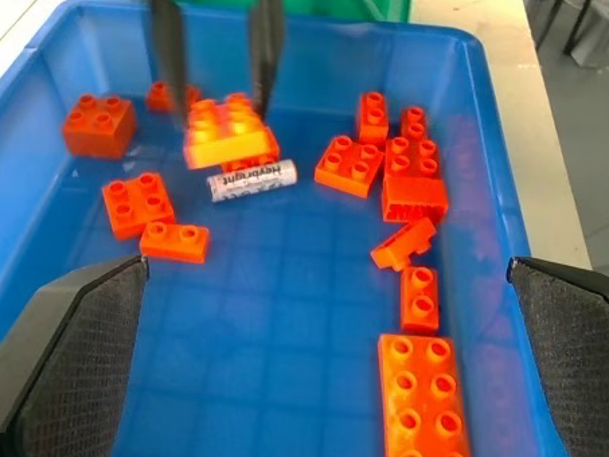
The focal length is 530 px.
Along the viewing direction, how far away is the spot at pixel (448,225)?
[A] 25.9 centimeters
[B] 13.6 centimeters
[A]
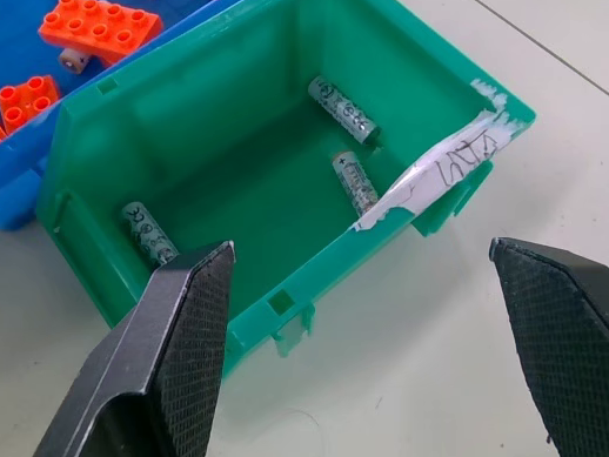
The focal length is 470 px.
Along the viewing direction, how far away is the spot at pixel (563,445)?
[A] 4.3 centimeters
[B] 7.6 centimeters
[B]
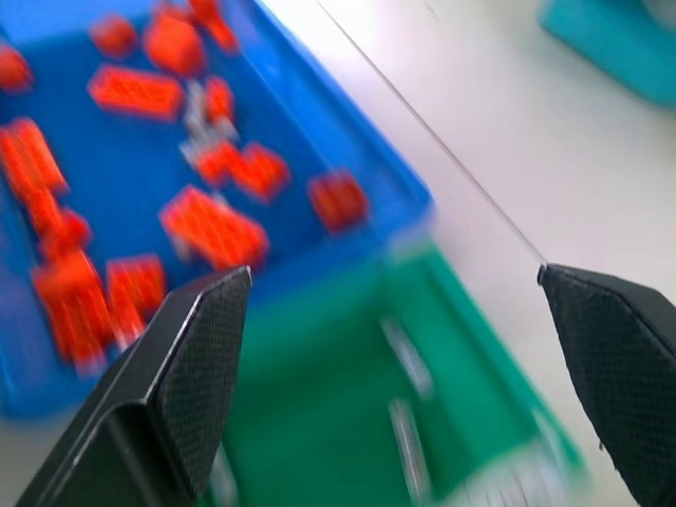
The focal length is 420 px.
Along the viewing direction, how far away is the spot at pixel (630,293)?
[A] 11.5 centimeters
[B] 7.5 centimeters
[B]
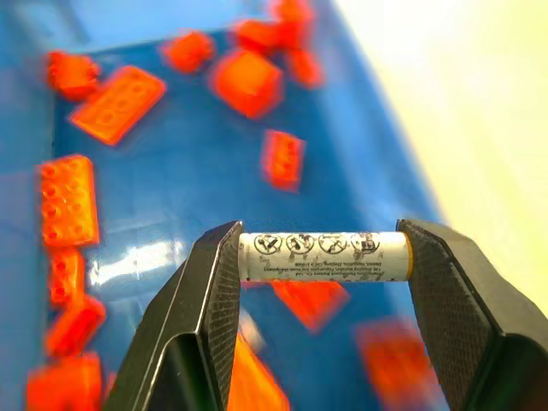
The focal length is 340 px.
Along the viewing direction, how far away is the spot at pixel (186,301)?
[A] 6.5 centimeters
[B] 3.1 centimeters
[A]
